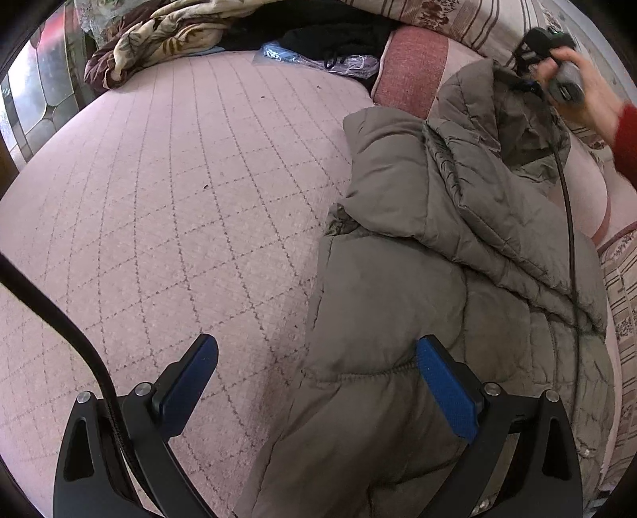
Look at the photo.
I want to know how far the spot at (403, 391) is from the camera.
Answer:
Approximately 100 mm
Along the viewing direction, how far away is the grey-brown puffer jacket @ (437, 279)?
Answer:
Approximately 141 mm
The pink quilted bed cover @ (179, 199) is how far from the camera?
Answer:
Approximately 172 mm
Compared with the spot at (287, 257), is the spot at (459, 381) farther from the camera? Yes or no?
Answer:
No
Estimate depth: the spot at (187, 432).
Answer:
Approximately 99 mm
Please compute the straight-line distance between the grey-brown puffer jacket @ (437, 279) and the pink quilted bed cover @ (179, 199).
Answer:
Approximately 201 mm
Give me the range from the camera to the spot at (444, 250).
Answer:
Approximately 148 mm
